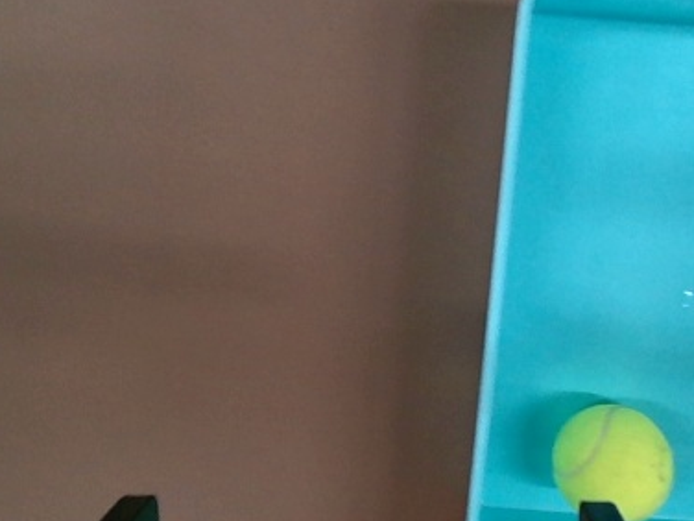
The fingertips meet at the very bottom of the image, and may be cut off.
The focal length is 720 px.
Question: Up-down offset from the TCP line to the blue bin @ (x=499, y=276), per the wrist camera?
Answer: Jog 0.035 m up.

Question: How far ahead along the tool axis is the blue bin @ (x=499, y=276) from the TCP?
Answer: Around 0.145 m forward.

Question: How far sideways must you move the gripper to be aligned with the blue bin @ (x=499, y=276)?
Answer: Close to 0.045 m right.

